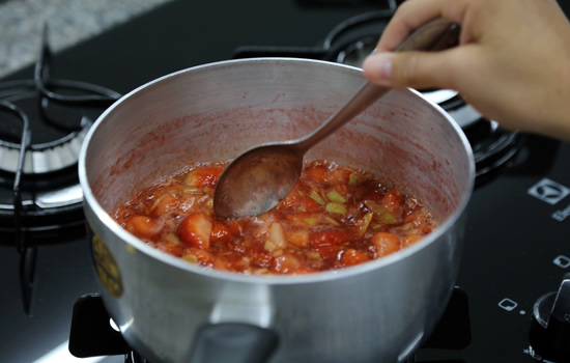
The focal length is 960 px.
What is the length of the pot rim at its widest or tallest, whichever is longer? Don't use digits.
One hundred seventy millimetres.
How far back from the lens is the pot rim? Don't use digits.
Four hundred seventeen millimetres.
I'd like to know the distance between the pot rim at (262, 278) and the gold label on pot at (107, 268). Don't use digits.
Ninety-one millimetres.
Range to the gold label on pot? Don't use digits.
Four hundred sixty-six millimetres.
